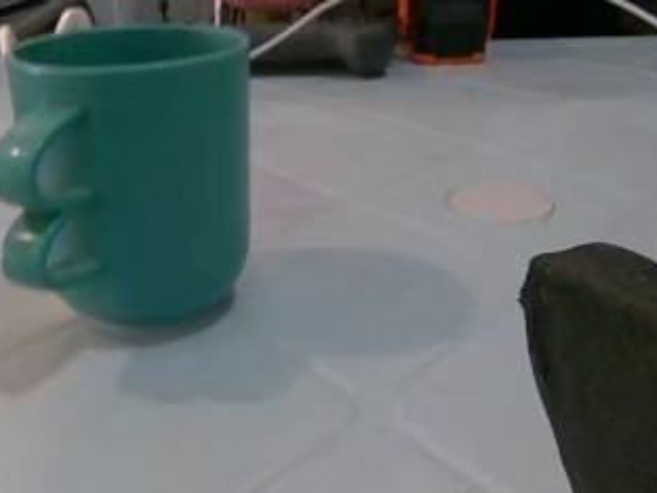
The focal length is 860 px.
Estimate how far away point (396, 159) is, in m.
0.455
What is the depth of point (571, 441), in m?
0.093
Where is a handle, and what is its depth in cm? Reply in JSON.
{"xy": [28, 249], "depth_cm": 24.7}
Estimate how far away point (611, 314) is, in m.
0.083
